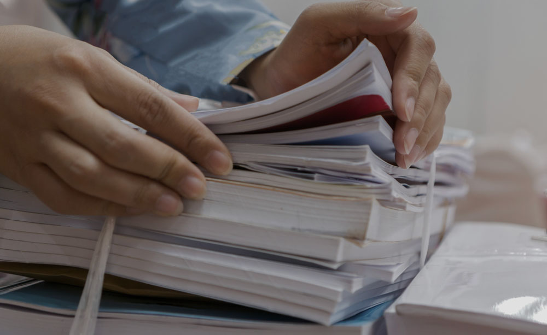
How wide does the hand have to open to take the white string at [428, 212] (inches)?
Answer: 0.2 inches
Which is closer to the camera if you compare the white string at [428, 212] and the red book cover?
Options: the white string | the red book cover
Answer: the red book cover
